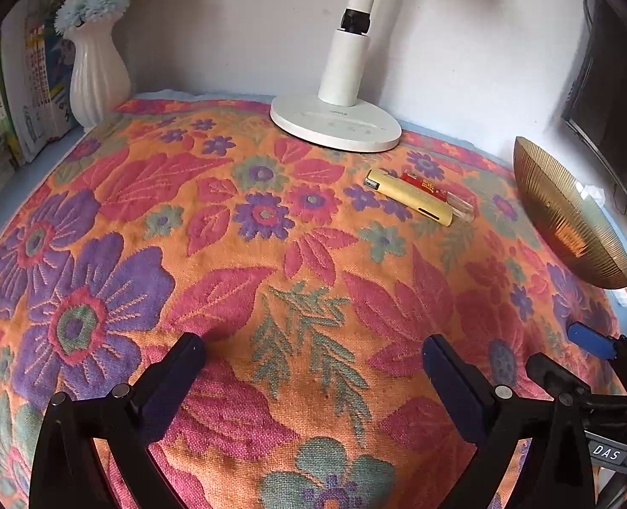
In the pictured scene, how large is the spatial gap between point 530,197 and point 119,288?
37.9 cm

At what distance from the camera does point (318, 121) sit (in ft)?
0.817

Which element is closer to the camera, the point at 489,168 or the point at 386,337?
the point at 386,337

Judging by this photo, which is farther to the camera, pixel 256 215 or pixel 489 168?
pixel 489 168

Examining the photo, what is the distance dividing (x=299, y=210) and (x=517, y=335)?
184mm

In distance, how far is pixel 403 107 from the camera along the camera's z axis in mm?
364

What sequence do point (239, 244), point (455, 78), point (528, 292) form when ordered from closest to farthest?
1. point (239, 244)
2. point (528, 292)
3. point (455, 78)

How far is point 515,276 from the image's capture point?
0.178 meters

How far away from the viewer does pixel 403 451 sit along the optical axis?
0.293 feet

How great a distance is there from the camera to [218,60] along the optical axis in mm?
302

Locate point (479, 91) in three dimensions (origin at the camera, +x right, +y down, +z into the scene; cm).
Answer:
(28.2, -28.0, 31.4)

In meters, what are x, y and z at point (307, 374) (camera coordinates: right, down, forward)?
(-0.003, 0.054, 0.109)

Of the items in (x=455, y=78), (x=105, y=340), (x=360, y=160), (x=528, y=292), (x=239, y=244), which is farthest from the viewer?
(x=455, y=78)

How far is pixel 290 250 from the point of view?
0.153 metres

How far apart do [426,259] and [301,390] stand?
12.0 cm

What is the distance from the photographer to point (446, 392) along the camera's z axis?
0.082m

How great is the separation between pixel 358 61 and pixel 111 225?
302 mm

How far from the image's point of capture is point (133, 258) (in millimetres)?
127

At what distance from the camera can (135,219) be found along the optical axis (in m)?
0.144

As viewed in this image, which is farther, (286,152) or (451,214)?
(286,152)

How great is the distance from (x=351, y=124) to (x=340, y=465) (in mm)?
291

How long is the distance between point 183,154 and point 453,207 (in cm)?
24.3

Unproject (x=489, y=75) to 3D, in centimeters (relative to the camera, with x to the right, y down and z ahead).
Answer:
(29.6, -30.3, 28.5)
